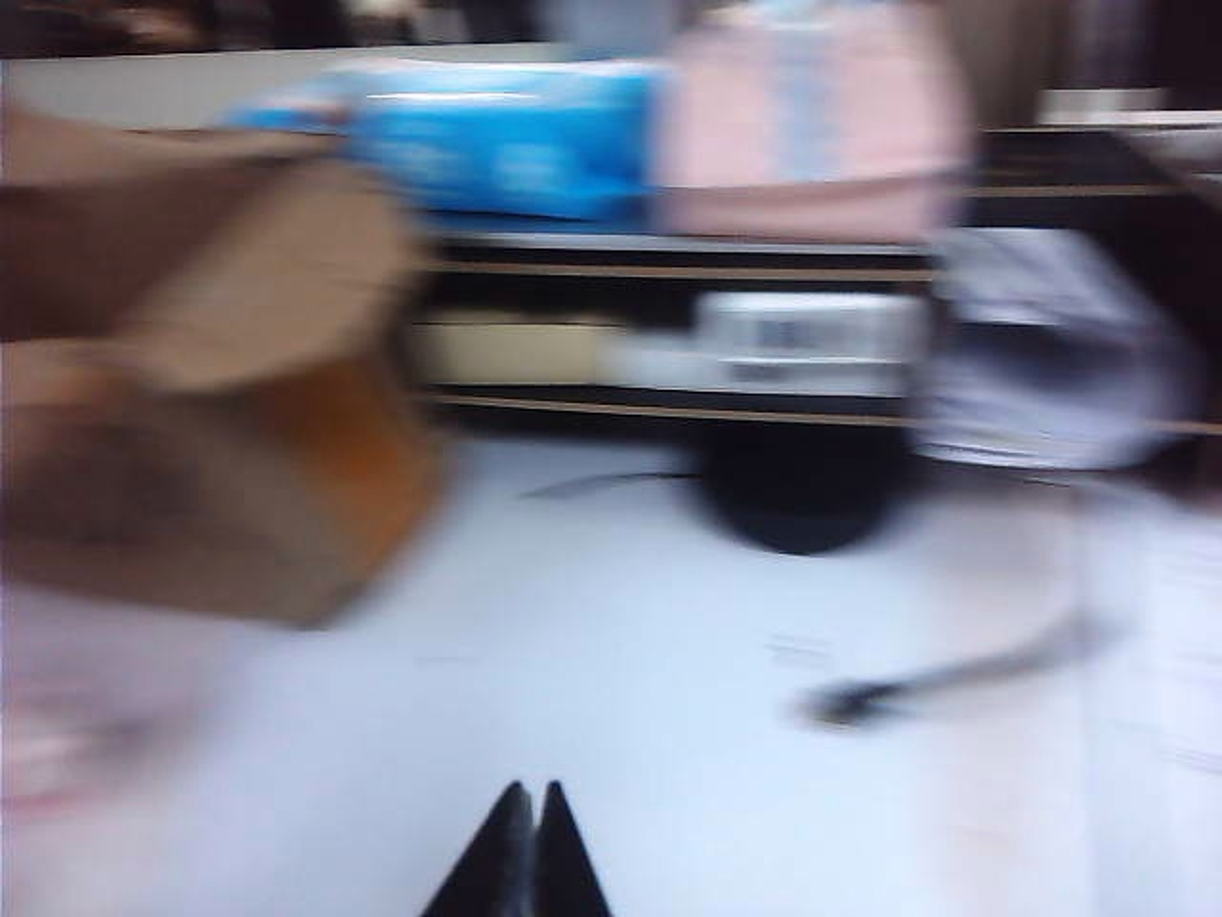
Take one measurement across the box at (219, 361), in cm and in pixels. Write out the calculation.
True size ≈ 18.4 cm
Opposite edges: (219, 132), (219, 612)
Size in pixels = 612 - 132 = 480 px
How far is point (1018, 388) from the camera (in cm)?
35.3
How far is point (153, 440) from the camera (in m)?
0.270
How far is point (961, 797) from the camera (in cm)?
26.6
